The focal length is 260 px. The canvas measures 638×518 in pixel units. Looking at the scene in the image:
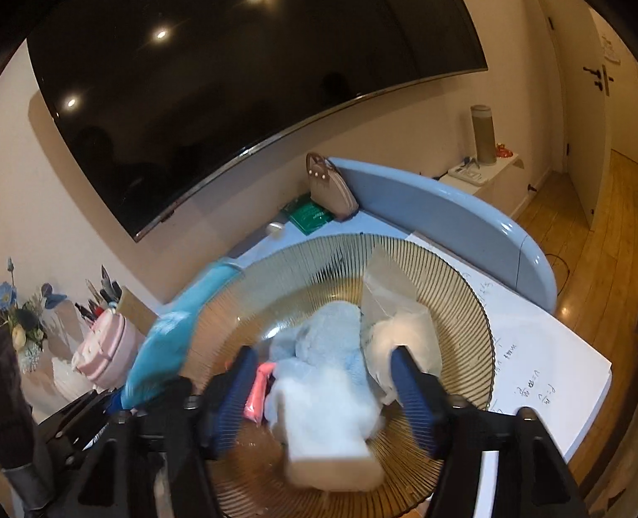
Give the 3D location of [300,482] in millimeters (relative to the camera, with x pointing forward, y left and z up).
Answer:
(123, 13, -147)

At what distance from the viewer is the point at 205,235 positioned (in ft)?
1.54

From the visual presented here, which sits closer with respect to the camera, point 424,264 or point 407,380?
point 407,380

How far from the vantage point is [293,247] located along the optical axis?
0.29 metres

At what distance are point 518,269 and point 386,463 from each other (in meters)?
0.21

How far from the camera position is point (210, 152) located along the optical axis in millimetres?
321

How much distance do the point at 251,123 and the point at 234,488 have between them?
42.4cm

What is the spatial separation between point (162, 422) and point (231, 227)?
1.529ft

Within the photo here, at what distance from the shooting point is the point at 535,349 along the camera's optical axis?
160 millimetres

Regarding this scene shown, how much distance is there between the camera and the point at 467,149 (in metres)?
0.74

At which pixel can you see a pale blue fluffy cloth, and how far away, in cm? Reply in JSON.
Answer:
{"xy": [319, 343], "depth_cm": 19.3}

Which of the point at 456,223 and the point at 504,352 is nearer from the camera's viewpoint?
the point at 504,352

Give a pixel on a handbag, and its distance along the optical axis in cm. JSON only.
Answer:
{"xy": [329, 187], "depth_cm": 39.5}

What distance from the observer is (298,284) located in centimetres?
30.0

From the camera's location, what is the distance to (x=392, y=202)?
1.109 feet

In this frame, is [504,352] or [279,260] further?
[279,260]

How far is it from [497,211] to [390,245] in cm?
11.8

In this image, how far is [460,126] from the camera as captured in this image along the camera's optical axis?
0.68 metres

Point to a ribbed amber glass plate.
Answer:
(444, 280)

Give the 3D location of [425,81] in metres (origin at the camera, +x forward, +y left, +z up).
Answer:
(0.427, -0.225, 0.391)
